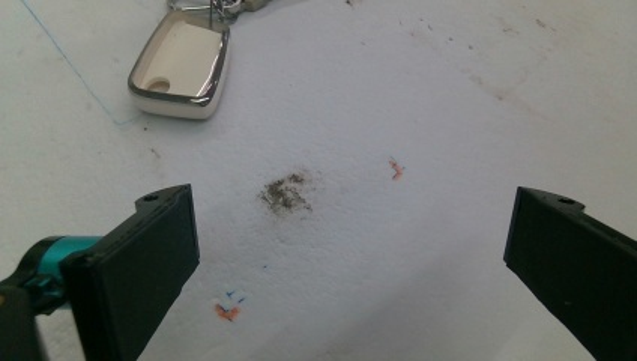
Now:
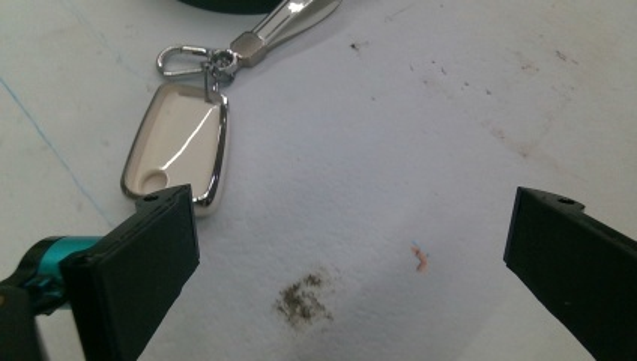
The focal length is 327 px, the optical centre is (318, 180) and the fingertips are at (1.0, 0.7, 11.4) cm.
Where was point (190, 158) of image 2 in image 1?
[191, 71]
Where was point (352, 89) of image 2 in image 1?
[344, 35]
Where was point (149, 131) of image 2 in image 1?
[157, 48]
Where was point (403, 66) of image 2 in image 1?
[392, 21]
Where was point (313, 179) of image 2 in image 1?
[303, 101]
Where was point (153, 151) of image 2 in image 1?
[160, 63]
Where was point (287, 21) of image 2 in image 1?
out of view
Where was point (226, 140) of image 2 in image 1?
[225, 58]
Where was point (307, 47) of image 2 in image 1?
[305, 0]
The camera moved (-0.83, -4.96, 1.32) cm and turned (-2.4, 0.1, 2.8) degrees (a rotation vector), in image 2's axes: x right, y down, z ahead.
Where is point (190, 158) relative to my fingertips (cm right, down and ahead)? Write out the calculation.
In image 1: (191, 71)
Lens distortion: small
With the camera's turn undone = (191, 71) rotated by (2.4, -0.1, -2.8) degrees = (183, 62)
Parallax in y = 62 - 158 = -96 px
Pixels from centre = 62 - 180 = -118 px
Depth = (focal length × move down - pixels from centre × move ahead) / parallax = (327 × (-4.96) - (-118) × 1.32) / (-96) = (-1621.92 - (-155.76)) / (-96) = -1466.16 / (-96) = 15.3 cm
Right of the camera = (x - centre x) × depth / focal length = (190 - 318) × 15.3 / 327 = -6.0 cm
Down from the camera = (y - centre y) × depth / focal length = (158 - 180) × 15.3 / 327 = -1.0 cm
From the fingertips = (right, down, depth) - fingertips = (-6.0, -1.0, 15.3) - (1.0, 0.7, 11.4) = (-7.0, -1.7, 3.9) cm
Would closing now pinch that exact spot? no
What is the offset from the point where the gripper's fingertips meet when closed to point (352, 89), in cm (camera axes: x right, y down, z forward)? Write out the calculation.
In image 1: (344, 35)
Lens distortion: small
With the camera's turn undone = (344, 35) rotated by (2.4, -0.1, -2.8) degrees = (336, 17)
Parallax in y = 17 - 89 = -72 px
Pixels from centre = 17 - 180 = -163 px
Depth = (focal length × move down - pixels from centre × move ahead) / parallax = (327 × (-4.96) - (-163) × 1.32) / (-72) = (-1621.92 - (-215.16)) / (-72) = -1406.76 / (-72) = 19.5 cm
Right of the camera = (x - centre x) × depth / focal length = (352 - 318) × 19.5 / 327 = 2.0 cm
Down from the camera = (y - centre y) × depth / focal length = (89 - 180) × 19.5 / 327 = -5.4 cm
From the fingertips = (right, down, depth) - fingertips = (2.0, -5.4, 19.5) - (1.0, 0.7, 11.4) = (1.0, -6.1, 8.1) cm
Would closing now pinch that exact spot? no
